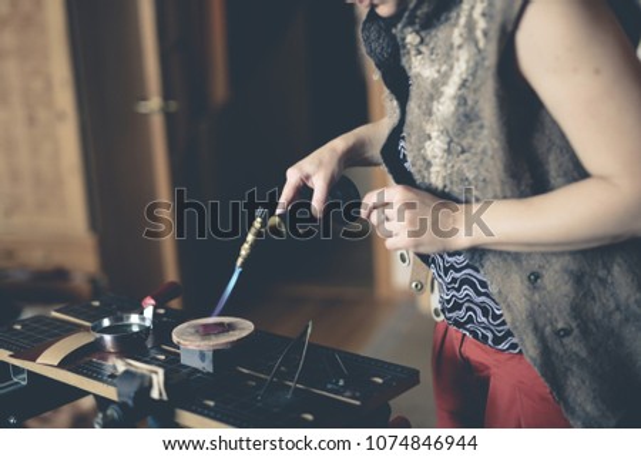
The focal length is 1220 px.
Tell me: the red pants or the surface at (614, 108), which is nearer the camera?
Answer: the surface at (614, 108)
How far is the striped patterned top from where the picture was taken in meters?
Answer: approximately 1.40 m
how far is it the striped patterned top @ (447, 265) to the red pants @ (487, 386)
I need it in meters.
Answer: approximately 0.16 m
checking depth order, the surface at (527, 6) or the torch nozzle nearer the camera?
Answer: the surface at (527, 6)
